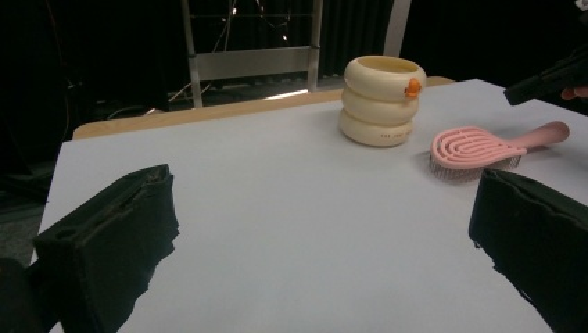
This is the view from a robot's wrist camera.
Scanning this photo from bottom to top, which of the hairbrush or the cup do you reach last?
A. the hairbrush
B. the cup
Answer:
B
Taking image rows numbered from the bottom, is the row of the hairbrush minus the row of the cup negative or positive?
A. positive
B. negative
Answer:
B
